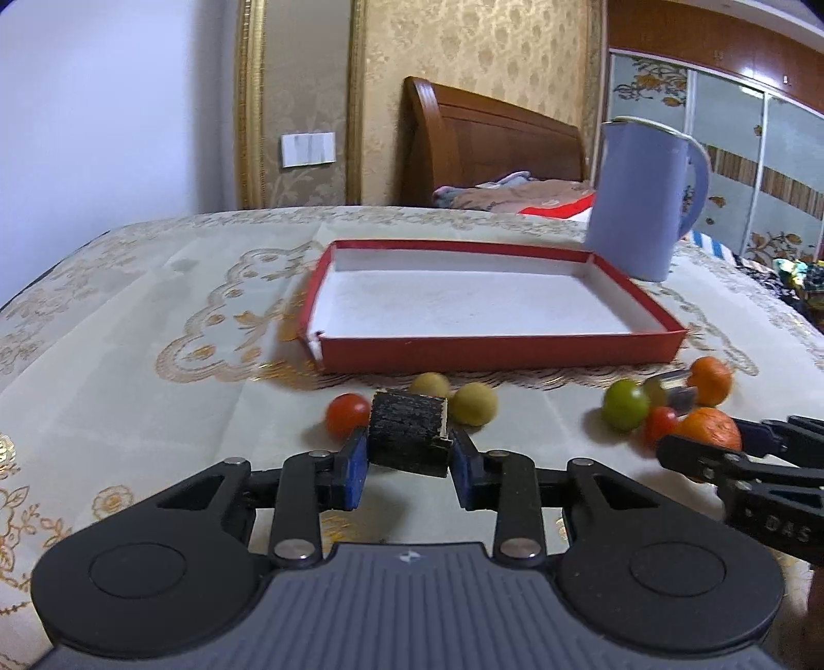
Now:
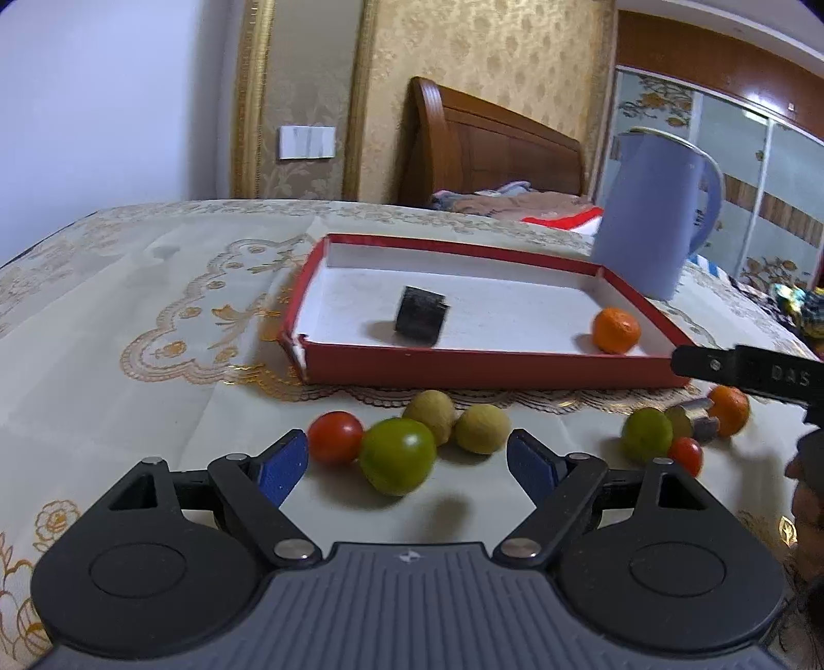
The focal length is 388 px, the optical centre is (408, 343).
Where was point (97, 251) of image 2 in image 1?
[117, 269]
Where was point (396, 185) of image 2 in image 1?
[397, 184]
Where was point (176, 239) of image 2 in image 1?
[192, 252]
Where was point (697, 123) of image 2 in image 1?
[692, 102]
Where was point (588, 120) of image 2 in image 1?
[585, 105]
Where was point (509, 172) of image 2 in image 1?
[509, 162]
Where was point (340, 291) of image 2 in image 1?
[348, 292]
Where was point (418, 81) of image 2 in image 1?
[412, 80]
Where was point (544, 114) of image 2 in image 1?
[539, 103]
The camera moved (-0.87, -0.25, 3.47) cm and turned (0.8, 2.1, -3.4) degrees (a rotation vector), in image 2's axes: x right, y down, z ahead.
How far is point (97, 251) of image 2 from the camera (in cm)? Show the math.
Match in image 1: (117, 269)
Lens distortion: too large to triangulate
Depth by eye ≈ 36.9 cm
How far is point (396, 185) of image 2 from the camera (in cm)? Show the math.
Match in image 1: (397, 184)
Lens distortion: too large to triangulate
Depth by eye ≈ 126.3 cm
